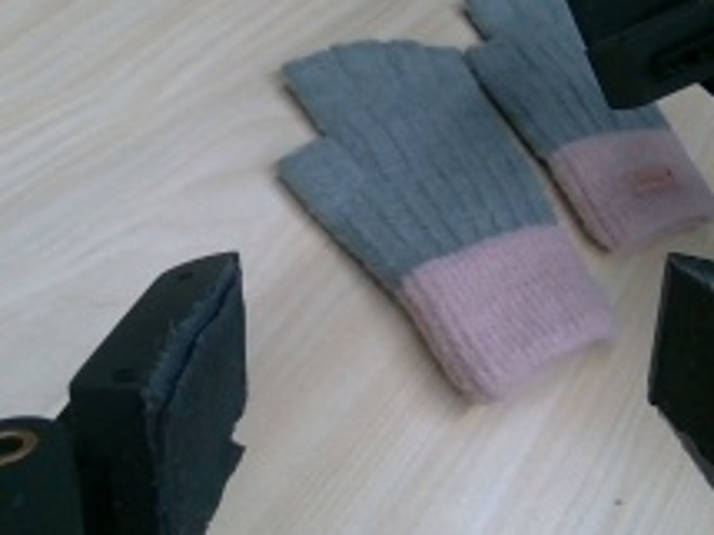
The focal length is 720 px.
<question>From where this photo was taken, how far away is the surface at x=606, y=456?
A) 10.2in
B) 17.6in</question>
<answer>A</answer>
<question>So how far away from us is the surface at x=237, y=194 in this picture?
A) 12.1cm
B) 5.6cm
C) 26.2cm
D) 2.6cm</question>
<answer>C</answer>
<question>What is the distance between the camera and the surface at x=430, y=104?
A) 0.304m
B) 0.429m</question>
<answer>A</answer>
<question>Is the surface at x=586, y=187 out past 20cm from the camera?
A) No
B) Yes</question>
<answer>B</answer>
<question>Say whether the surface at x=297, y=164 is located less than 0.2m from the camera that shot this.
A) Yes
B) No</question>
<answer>B</answer>
